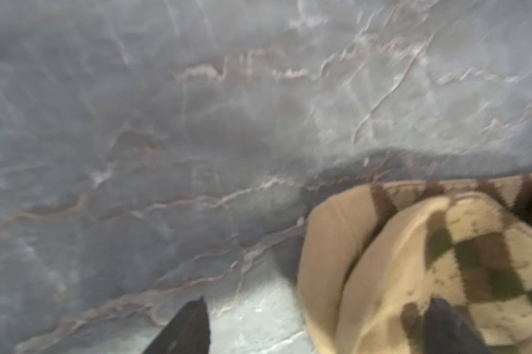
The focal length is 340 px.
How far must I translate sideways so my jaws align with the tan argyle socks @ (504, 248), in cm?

right 7.7 centimeters

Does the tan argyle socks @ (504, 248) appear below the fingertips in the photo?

no

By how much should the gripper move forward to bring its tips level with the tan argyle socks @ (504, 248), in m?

about 0.038 meters

